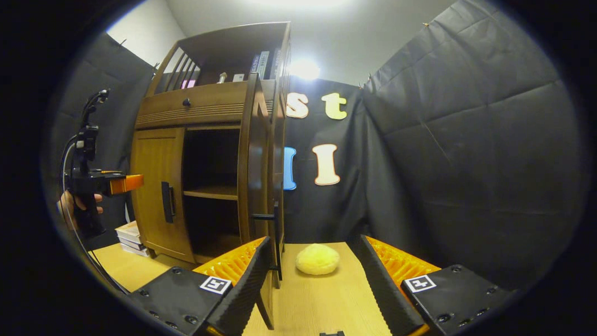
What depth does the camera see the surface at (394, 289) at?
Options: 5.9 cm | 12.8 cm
5.9 cm

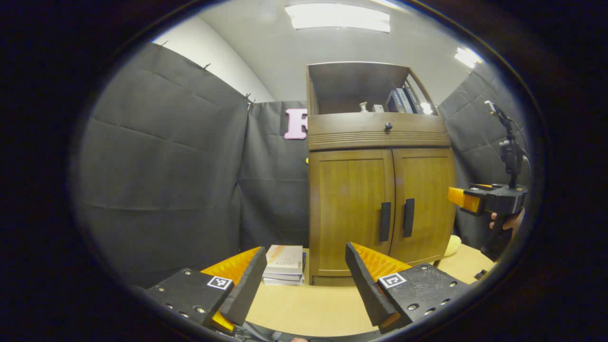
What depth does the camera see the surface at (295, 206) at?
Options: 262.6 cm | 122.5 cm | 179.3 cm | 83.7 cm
122.5 cm

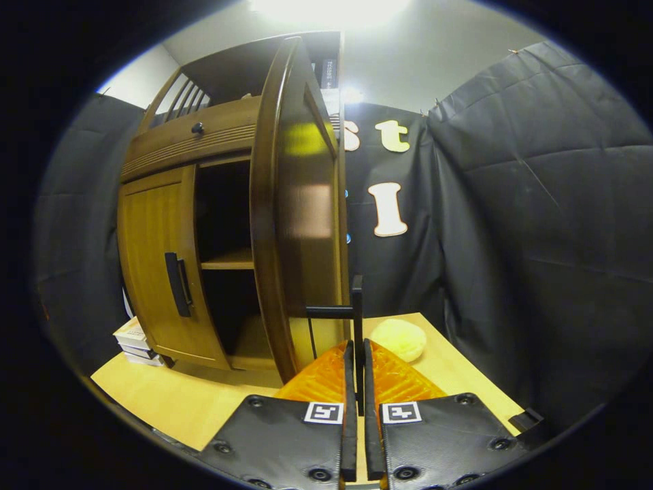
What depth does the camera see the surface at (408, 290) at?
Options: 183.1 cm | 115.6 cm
115.6 cm

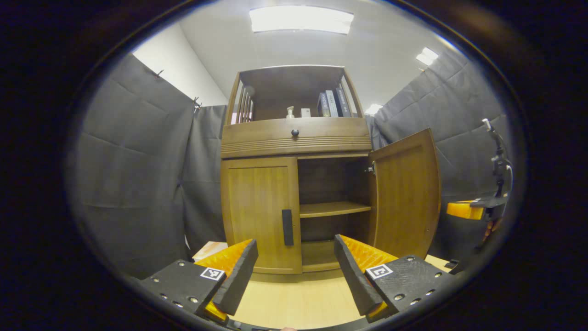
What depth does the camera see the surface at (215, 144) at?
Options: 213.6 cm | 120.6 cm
120.6 cm

